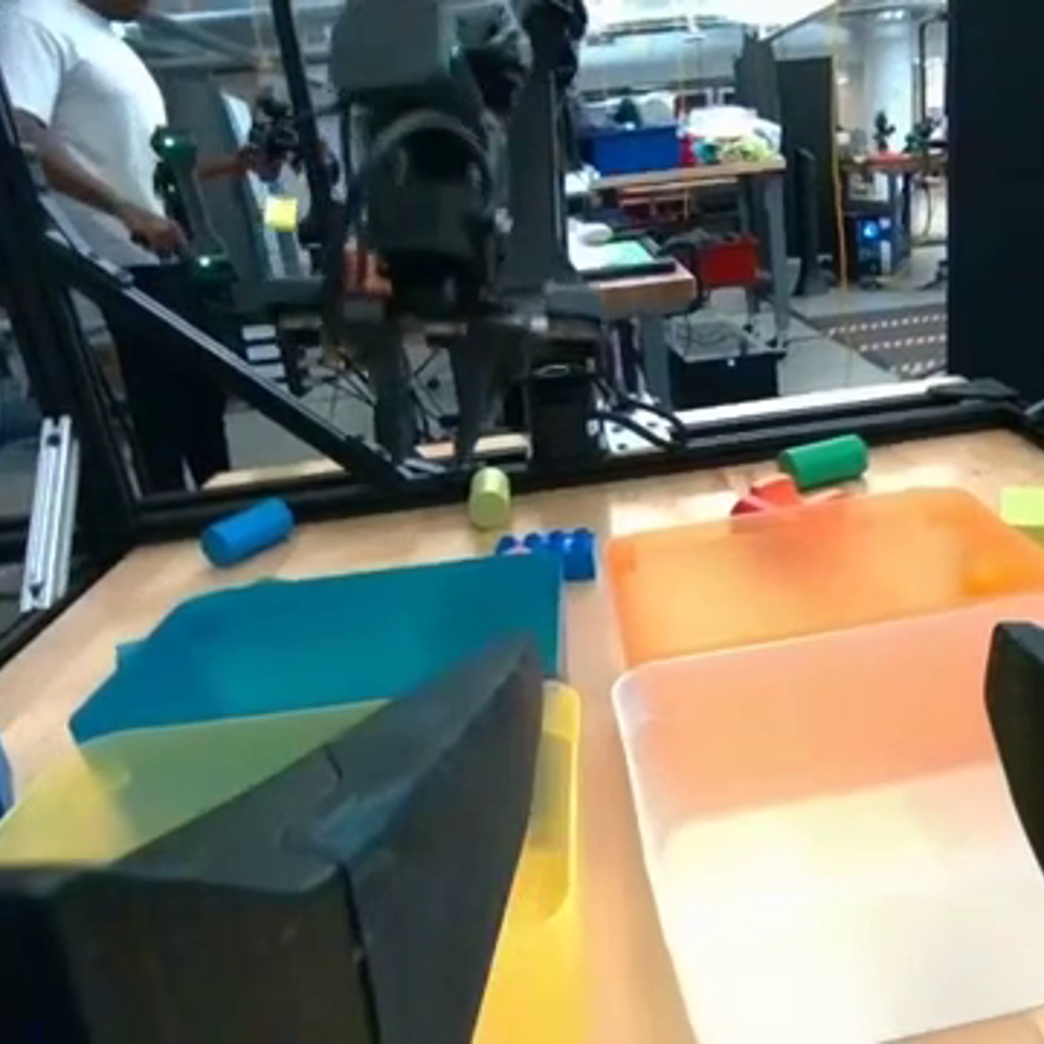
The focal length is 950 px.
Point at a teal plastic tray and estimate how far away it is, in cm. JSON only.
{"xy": [279, 648], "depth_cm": 45.9}
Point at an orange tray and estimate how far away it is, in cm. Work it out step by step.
Pixel: (865, 561)
Edges: (616, 603), (1019, 535)
Size in the image = √((1019 - 616)² + (603 - 535)²) = 409 px
Actual size ≈ 19.6 cm
Distance from the camera = focal length · actual size / size in the image = 950 · 19.6 / 409 = 45.5 cm
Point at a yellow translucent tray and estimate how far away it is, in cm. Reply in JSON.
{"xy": [152, 778], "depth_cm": 35.2}
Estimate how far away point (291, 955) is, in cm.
5.1
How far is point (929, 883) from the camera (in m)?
0.314
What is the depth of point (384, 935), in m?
0.064
